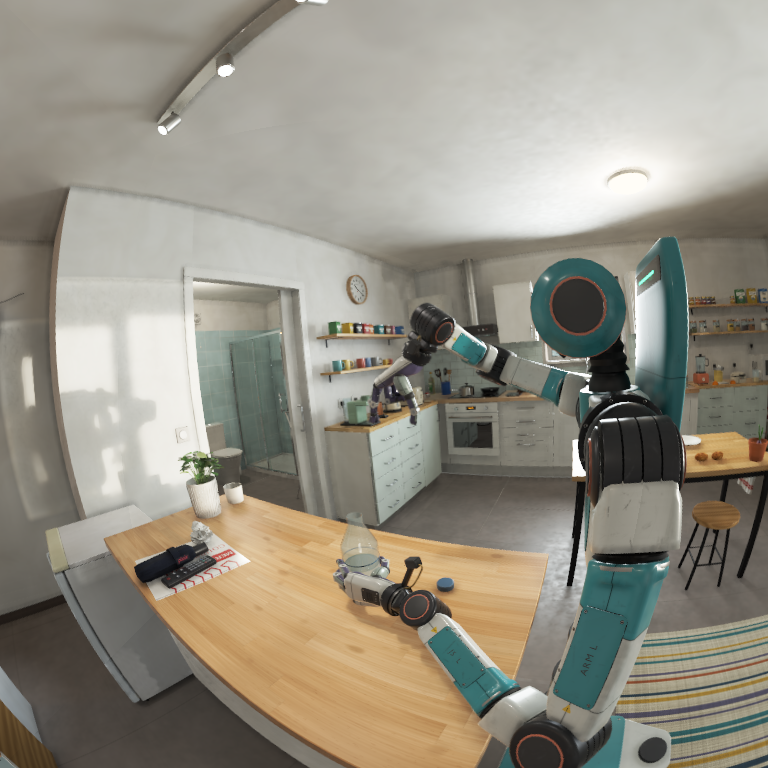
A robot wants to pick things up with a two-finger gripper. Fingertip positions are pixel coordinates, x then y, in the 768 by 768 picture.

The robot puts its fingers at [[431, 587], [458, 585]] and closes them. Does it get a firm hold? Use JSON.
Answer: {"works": true}

